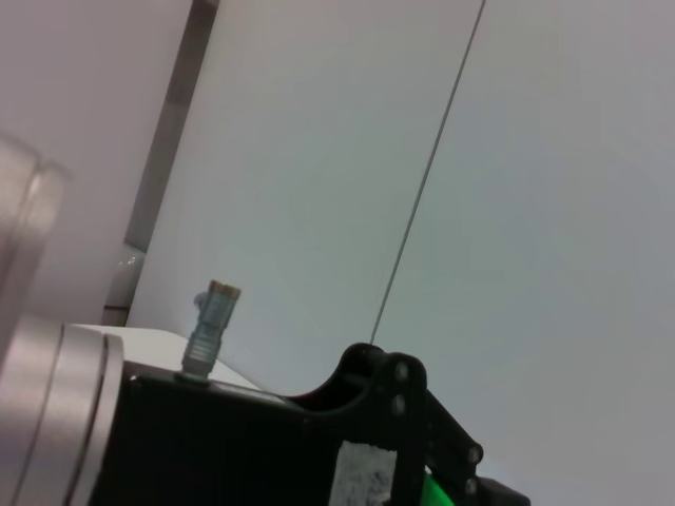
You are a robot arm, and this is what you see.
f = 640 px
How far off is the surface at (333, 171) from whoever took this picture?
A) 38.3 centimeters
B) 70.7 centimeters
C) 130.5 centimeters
B
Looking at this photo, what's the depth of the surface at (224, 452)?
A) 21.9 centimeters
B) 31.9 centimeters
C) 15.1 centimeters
C
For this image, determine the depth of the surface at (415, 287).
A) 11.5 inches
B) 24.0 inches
B
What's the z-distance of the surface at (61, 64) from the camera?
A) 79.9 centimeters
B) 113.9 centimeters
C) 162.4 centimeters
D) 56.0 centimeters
A
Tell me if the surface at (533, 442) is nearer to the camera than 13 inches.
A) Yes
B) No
B
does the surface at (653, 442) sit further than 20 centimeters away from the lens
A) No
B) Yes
B
